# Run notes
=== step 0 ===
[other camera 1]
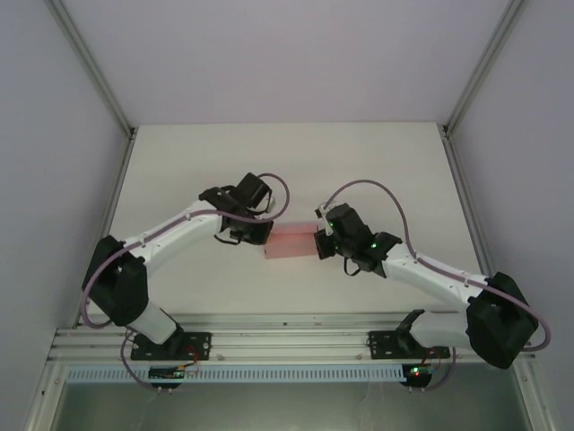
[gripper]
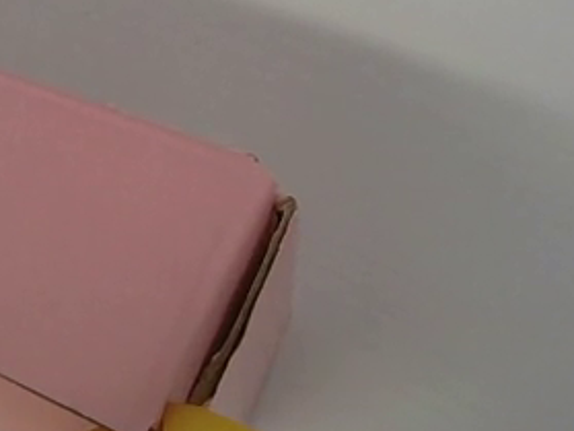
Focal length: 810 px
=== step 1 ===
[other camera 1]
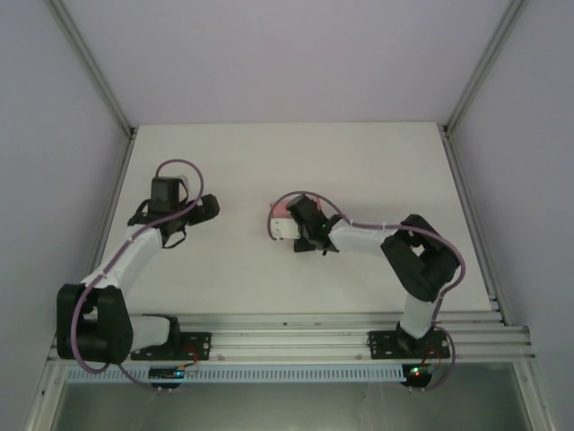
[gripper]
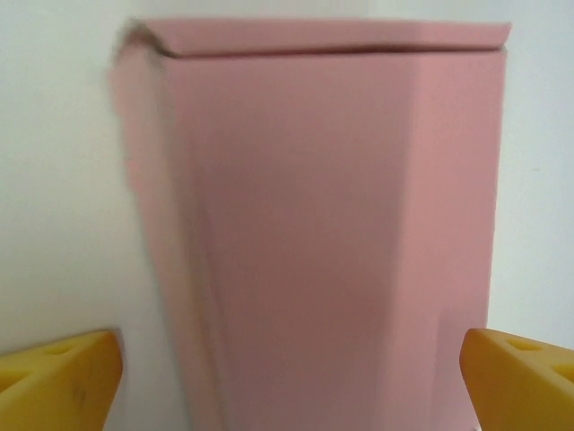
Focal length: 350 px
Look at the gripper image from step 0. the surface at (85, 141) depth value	10.0 cm
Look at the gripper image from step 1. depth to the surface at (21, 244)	7.8 cm
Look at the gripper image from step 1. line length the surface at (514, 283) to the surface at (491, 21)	18.5 cm
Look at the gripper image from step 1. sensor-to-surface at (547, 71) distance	22.6 cm
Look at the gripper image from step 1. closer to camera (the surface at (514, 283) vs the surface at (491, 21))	The surface at (491, 21)
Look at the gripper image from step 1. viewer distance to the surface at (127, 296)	9.4 cm
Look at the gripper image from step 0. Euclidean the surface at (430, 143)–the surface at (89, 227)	13.2 cm
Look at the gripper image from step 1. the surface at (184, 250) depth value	10.1 cm
